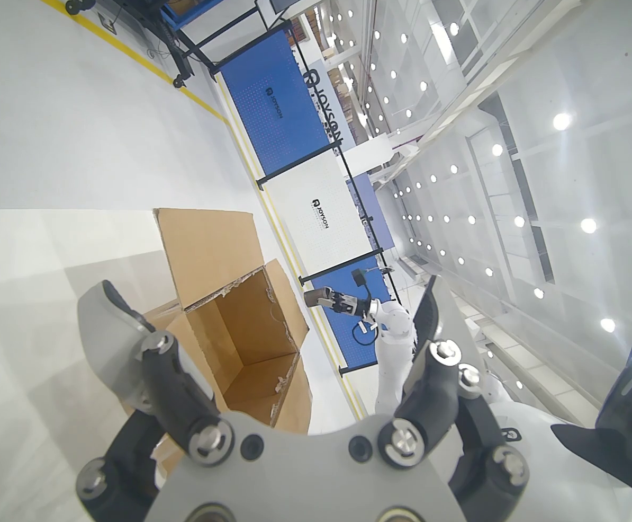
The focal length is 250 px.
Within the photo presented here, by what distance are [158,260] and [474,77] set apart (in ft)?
19.20

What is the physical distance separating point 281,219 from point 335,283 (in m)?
1.09

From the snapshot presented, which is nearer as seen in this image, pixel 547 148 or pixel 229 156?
pixel 229 156

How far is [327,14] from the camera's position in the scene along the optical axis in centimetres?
595.5

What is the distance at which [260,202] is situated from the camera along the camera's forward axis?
3.09 metres

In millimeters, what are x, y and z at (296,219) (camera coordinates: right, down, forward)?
(-250, -518, 3210)

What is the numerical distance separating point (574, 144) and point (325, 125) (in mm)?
3803

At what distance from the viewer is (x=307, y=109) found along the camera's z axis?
9.658 ft

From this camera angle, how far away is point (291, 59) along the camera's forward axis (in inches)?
112.28

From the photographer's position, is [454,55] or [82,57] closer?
[82,57]

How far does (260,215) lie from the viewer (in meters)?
2.97

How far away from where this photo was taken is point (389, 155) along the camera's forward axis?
578.5 cm

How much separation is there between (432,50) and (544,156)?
2.89 meters

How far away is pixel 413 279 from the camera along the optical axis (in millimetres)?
7019

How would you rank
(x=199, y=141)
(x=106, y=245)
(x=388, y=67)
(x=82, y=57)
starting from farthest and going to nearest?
(x=388, y=67), (x=199, y=141), (x=82, y=57), (x=106, y=245)

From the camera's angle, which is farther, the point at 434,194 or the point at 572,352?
the point at 434,194

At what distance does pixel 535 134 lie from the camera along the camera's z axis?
4.15 meters

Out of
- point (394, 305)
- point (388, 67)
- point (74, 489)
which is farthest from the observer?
point (388, 67)

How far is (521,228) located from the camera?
5083mm

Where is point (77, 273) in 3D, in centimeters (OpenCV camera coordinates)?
(-33.8, 1.7, 33.3)

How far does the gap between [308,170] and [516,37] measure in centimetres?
361.0

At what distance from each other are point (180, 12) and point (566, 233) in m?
6.21

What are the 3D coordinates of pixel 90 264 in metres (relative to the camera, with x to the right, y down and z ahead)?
(-0.339, 0.004, 0.358)
